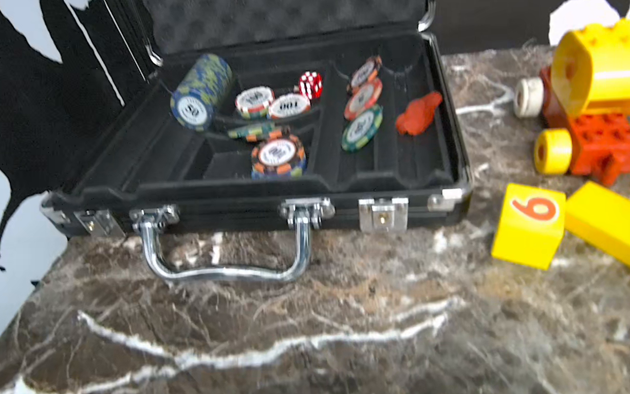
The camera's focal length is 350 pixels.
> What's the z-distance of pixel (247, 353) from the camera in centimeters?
17.8 centimetres
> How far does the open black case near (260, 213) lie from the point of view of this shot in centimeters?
21.6 centimetres
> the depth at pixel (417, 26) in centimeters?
32.8 centimetres
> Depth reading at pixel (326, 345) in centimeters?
17.3 centimetres
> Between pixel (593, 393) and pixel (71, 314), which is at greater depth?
pixel (71, 314)
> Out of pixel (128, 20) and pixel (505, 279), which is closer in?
pixel (505, 279)
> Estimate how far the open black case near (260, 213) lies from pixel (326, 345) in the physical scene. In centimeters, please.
8.5 centimetres
